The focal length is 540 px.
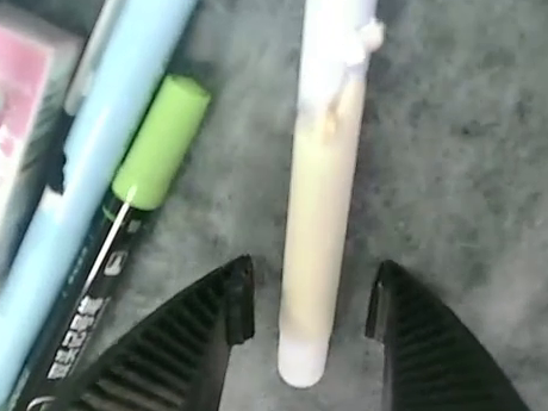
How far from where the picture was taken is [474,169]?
0.11 meters

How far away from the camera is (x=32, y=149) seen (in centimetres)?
9.8

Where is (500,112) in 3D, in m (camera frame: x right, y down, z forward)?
(0.044, -0.018, 0.102)

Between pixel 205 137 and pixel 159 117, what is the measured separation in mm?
14

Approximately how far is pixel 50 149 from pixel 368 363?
8.3 centimetres

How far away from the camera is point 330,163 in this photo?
10.1 centimetres

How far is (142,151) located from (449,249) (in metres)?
0.07

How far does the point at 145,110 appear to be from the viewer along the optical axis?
0.10m

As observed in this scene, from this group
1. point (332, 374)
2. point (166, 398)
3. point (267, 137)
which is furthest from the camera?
point (332, 374)

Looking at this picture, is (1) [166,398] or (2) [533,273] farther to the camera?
(2) [533,273]

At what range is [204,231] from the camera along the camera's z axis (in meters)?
0.12

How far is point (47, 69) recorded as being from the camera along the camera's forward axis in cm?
9.0

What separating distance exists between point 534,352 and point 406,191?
50mm

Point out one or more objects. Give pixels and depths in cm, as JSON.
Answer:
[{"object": "blue pen", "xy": [135, 62], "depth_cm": 9.5}, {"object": "white pen", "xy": [328, 134], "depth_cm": 9.8}]

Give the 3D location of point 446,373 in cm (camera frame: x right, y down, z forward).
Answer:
(2.9, 2.9, 9.1)

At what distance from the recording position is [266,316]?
0.12 meters

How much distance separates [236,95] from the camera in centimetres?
10.5
